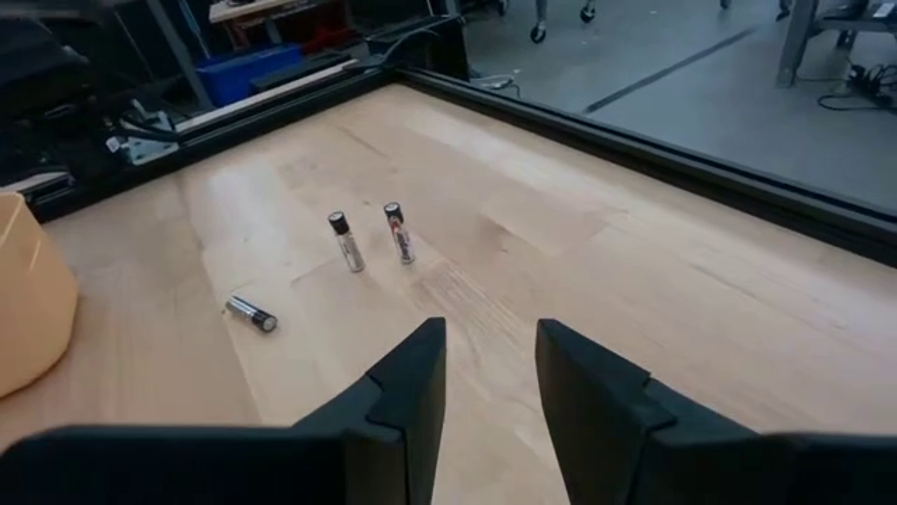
**Question:** What distance lies between the battery at [394, 209] and the tips of the gripper? Reply in plain English.
**Answer:** The battery at [394, 209] sits 7.2in from the gripper's fingertips.

